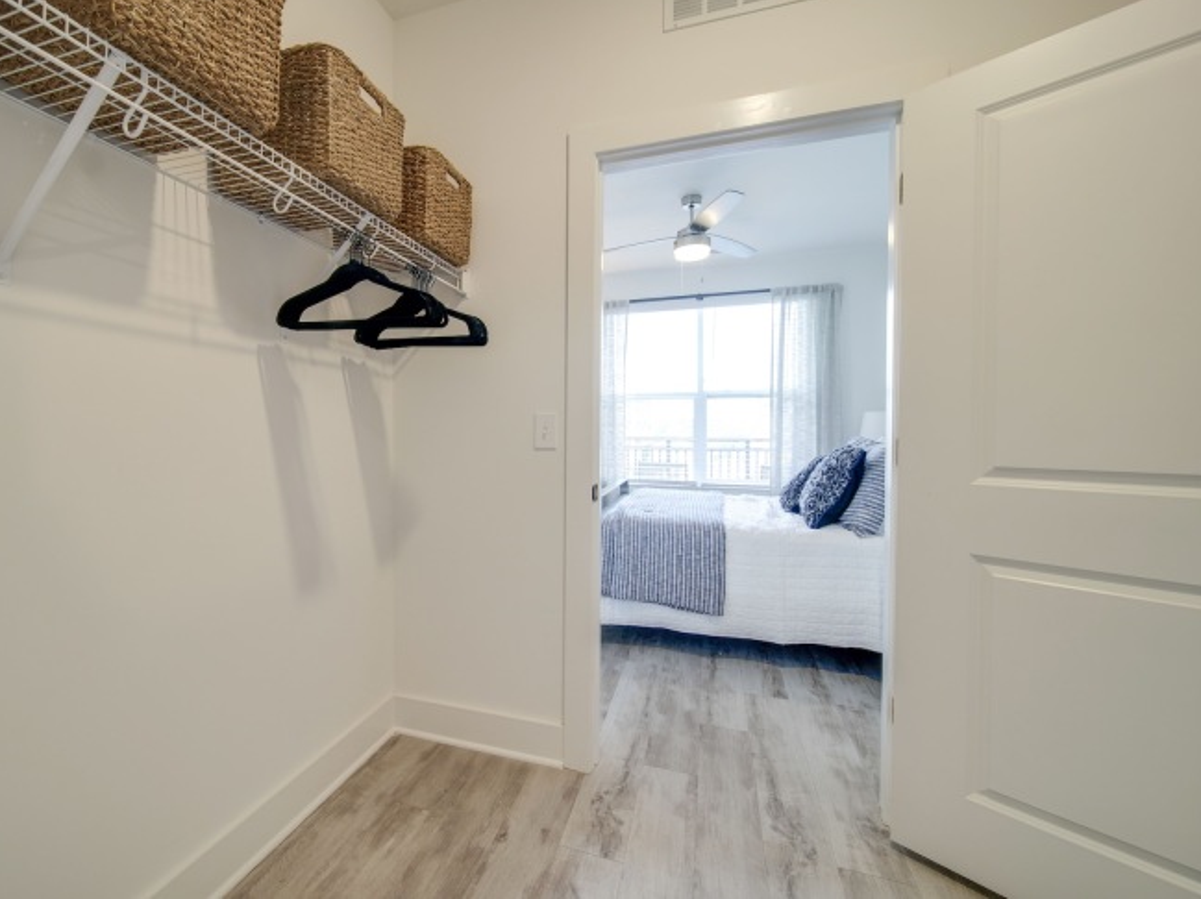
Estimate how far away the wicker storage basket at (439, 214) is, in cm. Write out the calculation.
Endpoints: (407, 146), (462, 267)
Actual span ≈ 39.5 cm
Span in pixels = sqrt((462 - 407)^2 + (267 - 146)^2) = 133 px
Focal length ≈ 530 px
Distance from the camera = focal length * actual span / span in pixels = 530 * 39.5 / 133 = 157.4 cm
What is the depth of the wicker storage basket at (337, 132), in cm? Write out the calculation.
Endpoints: (284, 50), (395, 220)
Actual span ≈ 44.4 cm
Span in pixels = sqrt((395 - 284)^2 + (220 - 50)^2) = 203 px
Distance from the camera = focal length * actual span / span in pixels = 530 * 44.4 / 203 = 115.9 cm
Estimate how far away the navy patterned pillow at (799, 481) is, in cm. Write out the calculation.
Endpoints: (817, 456), (790, 513)
Actual span ≈ 38.7 cm
Span in pixels = sqrt((817 - 790)^2 + (513 - 456)^2) = 63 px
Distance from the camera = focal length * actual span / span in pixels = 530 * 38.7 / 63 = 325.6 cm
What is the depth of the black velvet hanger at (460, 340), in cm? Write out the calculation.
Endpoints: (354, 335), (488, 330)
Actual span ≈ 37.7 cm
Span in pixels = sqrt((488 - 354)^2 + (335 - 330)^2) = 134 px
Distance from the camera = focal length * actual span / span in pixels = 530 * 37.7 / 134 = 149.1 cm
